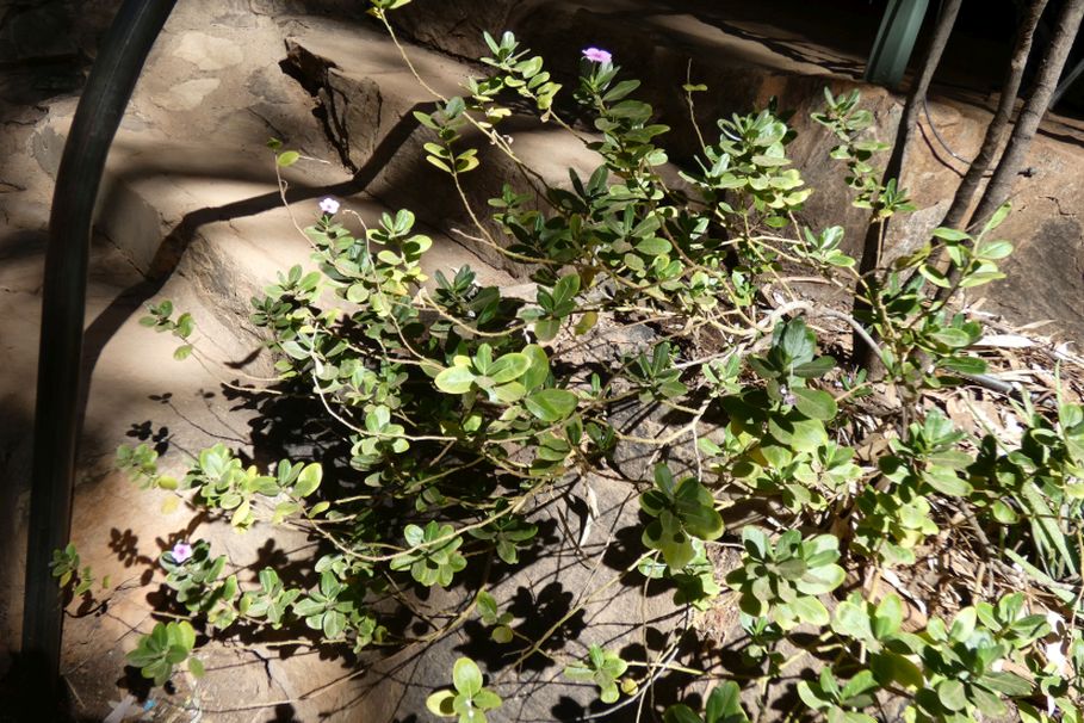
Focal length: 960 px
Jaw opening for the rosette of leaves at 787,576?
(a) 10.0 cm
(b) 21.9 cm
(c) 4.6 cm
(a) 10.0 cm
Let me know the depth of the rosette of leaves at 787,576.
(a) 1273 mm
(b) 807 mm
(b) 807 mm
